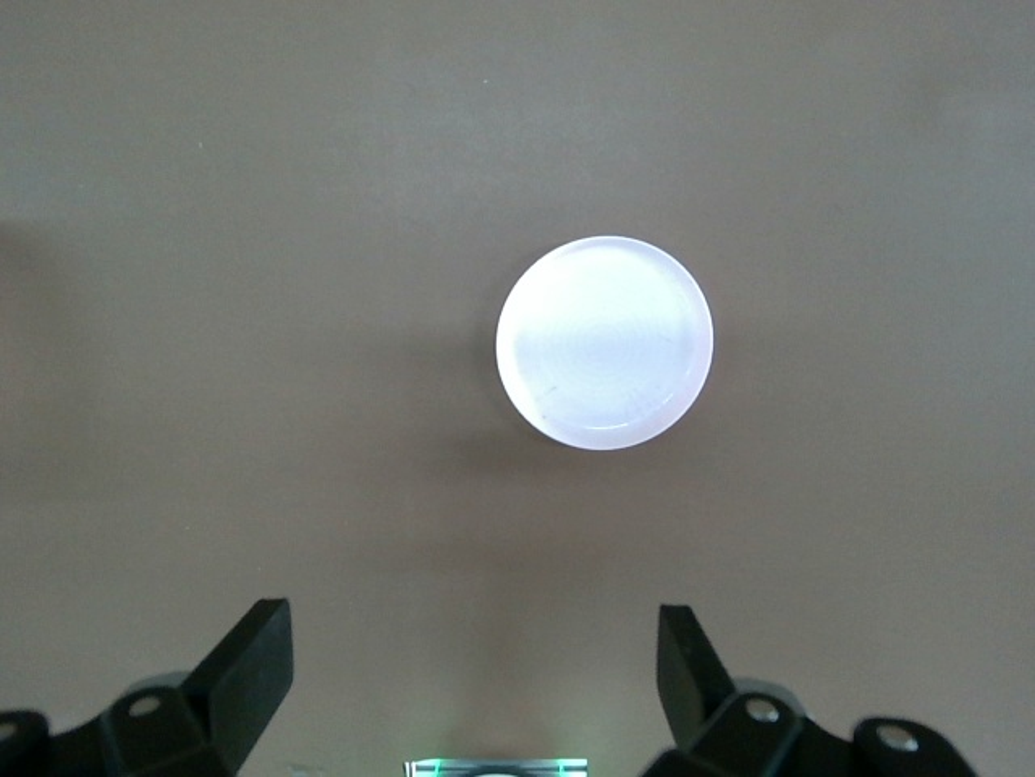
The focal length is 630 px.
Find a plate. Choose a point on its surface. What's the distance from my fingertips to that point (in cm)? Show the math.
Where the fingertips would meet: pixel (480, 619), depth ≈ 16.4 cm
Plate: pixel (605, 322), depth ≈ 54.0 cm
Ahead = object depth - fingertip depth = 54.0 - 16.4 = 37.6 cm
Right of the fingertips ≈ 8.3 cm
Down from the fingertips ≈ -11.8 cm
Total distance = √(ahead² + right² + down²) = √(37.6² + 8.3² + (-11.8)²) = 40.3 cm
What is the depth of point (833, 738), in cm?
10.5
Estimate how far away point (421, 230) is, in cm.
52.9
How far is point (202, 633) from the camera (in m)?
0.626
